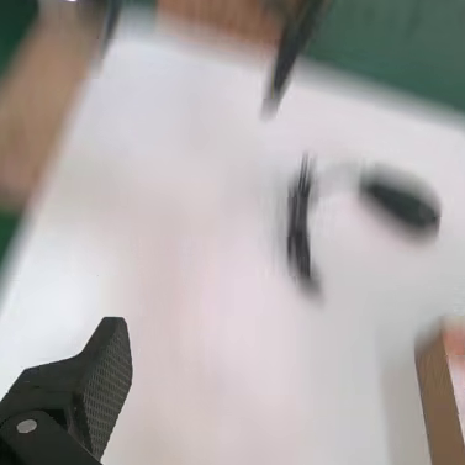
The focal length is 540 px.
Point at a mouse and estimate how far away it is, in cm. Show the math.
Location: (399, 196)
Endpoints: (367, 172), (438, 225)
Size in pixels = sqrt((438 - 367)^2 + (225 - 172)^2) = 89 px
True size ≈ 9.7 cm
Depth = focal length * true size / size in pixels = 540 * 9.7 / 89 = 58.9 cm
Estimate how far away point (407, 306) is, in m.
0.50
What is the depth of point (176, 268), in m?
0.43
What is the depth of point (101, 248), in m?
0.41
